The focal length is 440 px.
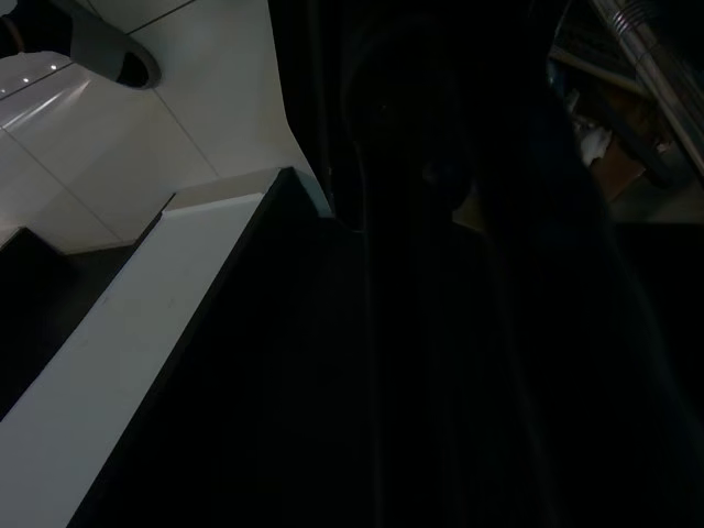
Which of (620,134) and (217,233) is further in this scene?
(217,233)

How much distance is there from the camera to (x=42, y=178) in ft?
3.268

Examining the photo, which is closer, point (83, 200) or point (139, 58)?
point (139, 58)

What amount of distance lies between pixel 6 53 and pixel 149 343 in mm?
499

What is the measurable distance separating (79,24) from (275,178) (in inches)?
15.05

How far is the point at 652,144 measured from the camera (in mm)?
489

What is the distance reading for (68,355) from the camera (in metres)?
0.686

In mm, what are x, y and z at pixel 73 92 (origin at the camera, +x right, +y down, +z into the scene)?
(-531, -335, 804)

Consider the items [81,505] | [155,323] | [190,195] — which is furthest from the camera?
[190,195]

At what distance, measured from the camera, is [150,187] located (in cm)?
92.1

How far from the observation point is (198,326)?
23.32 inches

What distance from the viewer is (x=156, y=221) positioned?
87.5 centimetres

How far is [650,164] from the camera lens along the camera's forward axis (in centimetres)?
48.3

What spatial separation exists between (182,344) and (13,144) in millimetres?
733

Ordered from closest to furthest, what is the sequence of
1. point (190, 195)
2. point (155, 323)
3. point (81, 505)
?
point (81, 505)
point (155, 323)
point (190, 195)

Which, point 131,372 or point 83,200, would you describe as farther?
point 83,200

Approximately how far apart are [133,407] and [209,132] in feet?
1.611

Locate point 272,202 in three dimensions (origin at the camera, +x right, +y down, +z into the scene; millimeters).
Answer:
(-142, -117, 737)

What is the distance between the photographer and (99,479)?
19.15 inches

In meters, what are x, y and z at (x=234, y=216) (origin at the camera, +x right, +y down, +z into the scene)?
(-0.213, -0.098, 0.762)

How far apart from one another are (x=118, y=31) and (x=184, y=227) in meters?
0.334

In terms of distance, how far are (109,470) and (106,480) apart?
0.46 inches

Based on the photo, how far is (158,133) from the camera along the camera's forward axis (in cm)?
82.0
